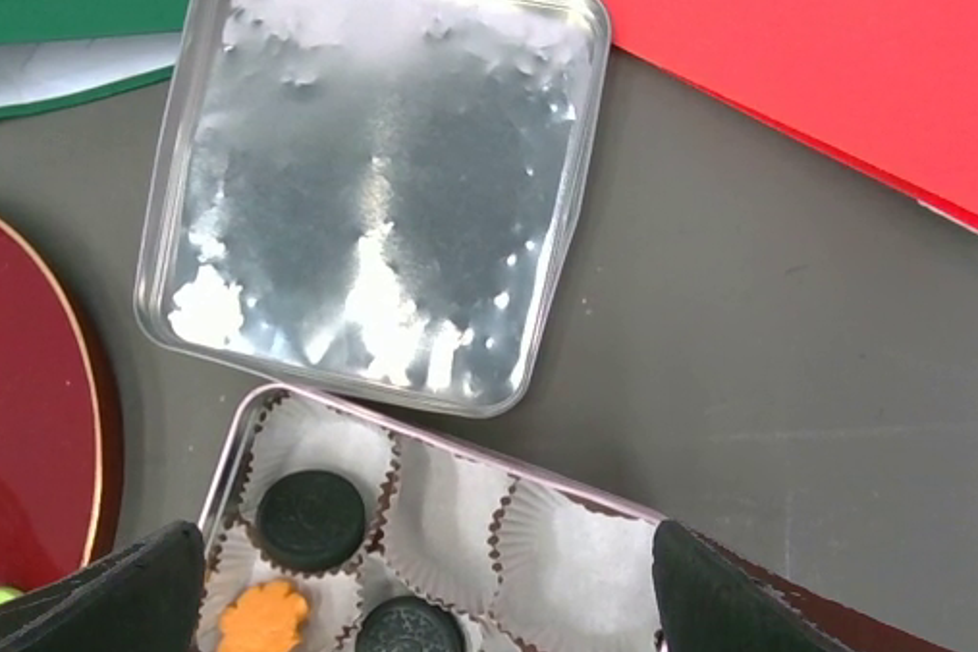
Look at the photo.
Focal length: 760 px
Is the gripper to the left of the tin seen at <573, 583> in the image? (Y/N)
=> Y
Camera view: the orange flower seen at <263, 625> left or right of the gripper? Reply in plain English.
=> The side of the gripper that the orange flower seen at <263, 625> is on is the left.
how far do the fingers have to go forward to get to the orange flower seen at <263, 625>
Give it in metres. Reply in plain English.
=> Projected onto the approach axis, the distance from the fingertips to the orange flower seen at <263, 625> comes to 0.063 m.
How far ahead along the tool axis is the tin seen at <573, 583> from the TCP (metres)? Reply in plain English.
=> In the gripper's forward direction, the gap from the tips to the tin seen at <573, 583> measures 0.064 m.
